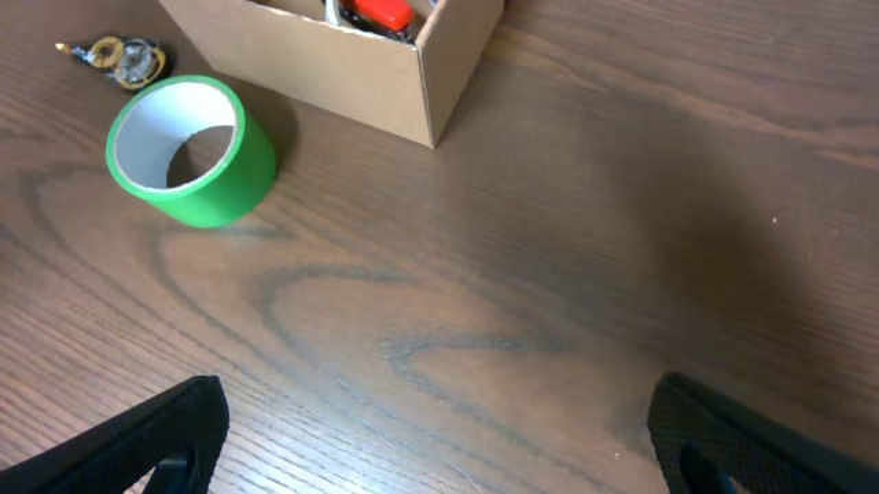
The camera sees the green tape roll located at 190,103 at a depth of 30.4 cm.
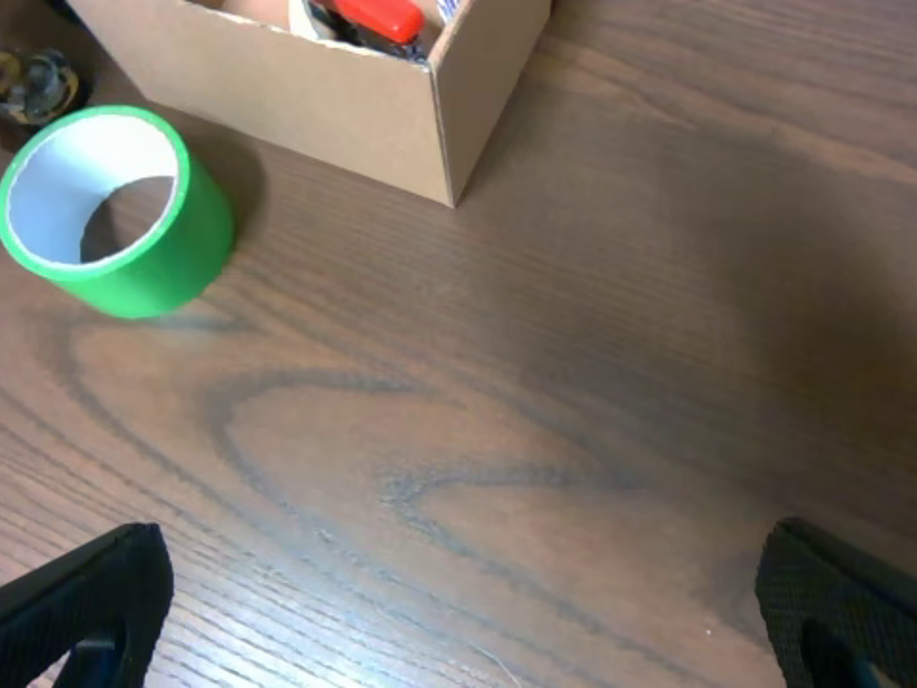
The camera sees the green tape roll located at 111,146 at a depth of 30.3 cm.
